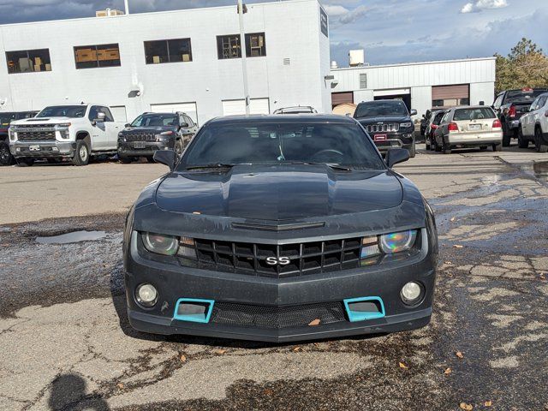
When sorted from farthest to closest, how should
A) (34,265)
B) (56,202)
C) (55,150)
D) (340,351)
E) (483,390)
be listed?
(55,150) → (56,202) → (34,265) → (340,351) → (483,390)

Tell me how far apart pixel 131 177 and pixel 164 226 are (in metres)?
11.4

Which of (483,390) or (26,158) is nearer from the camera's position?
(483,390)

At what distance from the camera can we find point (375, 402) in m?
2.99

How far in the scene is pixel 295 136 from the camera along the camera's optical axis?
505 cm

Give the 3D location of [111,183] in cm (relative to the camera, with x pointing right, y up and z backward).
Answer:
(-365, 49, -1311)

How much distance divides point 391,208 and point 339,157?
1369 millimetres

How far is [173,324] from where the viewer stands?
3.36 meters

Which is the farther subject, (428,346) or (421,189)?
(421,189)

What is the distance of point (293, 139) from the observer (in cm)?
503

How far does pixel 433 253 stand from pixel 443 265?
2.20 meters

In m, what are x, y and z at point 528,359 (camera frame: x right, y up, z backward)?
(1.51, -0.91, -3.45)

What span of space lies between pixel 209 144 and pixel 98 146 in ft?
51.3

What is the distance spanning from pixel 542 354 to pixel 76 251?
198 inches

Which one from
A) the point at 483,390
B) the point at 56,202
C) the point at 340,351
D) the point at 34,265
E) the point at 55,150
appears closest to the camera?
the point at 483,390

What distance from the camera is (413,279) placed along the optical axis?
339 cm

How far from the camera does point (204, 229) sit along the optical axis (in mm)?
3318

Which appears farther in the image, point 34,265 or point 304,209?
point 34,265

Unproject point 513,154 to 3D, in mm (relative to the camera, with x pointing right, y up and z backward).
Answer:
(7266, 1547, -17703)

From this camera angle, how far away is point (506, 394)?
120 inches

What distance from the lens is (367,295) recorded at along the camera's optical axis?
3.27 m

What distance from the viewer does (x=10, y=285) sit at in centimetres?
536

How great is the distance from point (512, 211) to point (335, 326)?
591cm
